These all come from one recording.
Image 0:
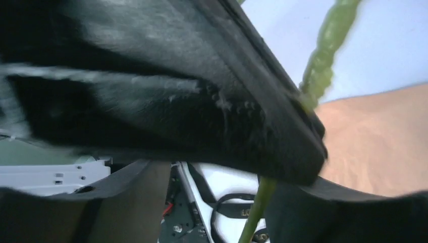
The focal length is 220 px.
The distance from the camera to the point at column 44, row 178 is 29 centimeters.
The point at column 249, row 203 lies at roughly 35 centimeters from the camera.
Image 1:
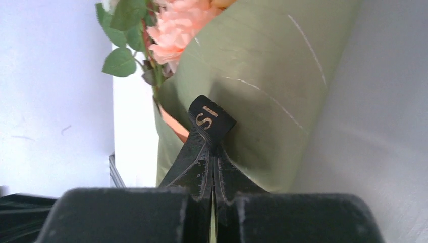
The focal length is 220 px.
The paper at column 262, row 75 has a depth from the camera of 12 centimeters.
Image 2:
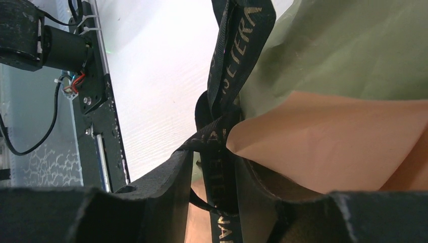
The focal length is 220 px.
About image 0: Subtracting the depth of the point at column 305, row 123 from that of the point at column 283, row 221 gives 3 centimeters.
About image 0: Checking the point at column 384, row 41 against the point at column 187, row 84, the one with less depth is the point at column 187, row 84.
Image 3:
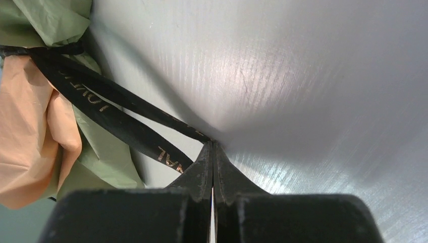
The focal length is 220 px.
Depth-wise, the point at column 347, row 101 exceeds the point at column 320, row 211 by 5 centimeters.
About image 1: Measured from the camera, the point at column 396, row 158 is 12 centimeters away.
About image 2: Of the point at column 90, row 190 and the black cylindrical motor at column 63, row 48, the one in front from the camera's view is the point at column 90, row 190.
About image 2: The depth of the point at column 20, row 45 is 27 centimeters.
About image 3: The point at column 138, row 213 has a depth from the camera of 3 centimeters.
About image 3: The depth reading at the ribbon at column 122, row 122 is 15 centimeters.
